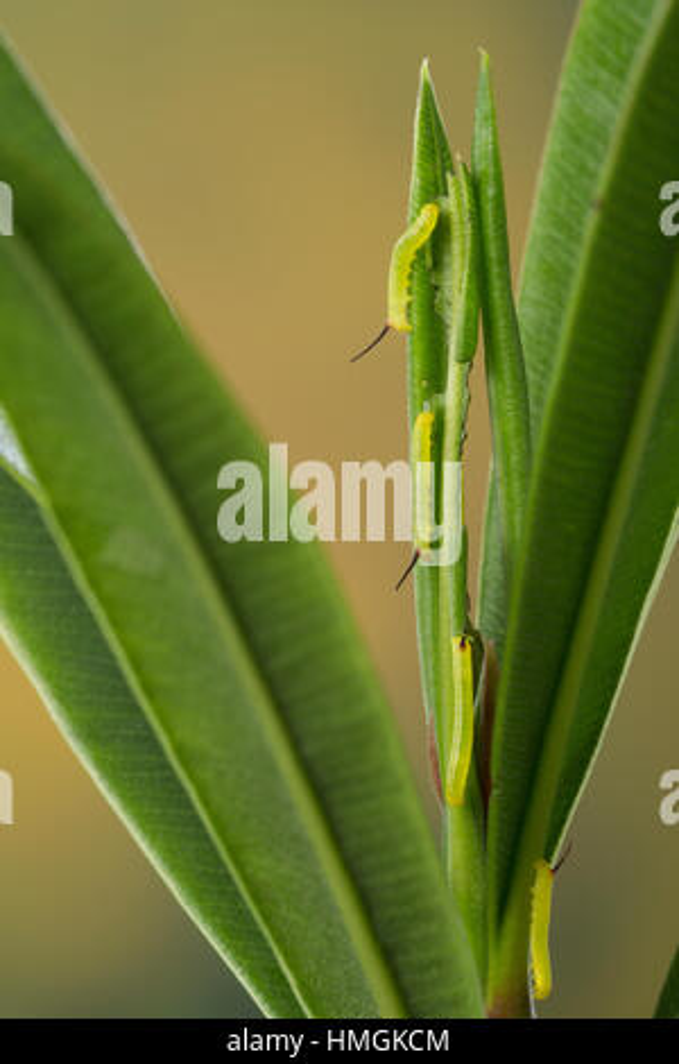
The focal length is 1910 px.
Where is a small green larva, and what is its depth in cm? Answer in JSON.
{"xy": [460, 721], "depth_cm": 14.8}
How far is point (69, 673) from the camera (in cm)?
15.1
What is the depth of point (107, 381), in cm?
11.7
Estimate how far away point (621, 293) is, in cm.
13.4
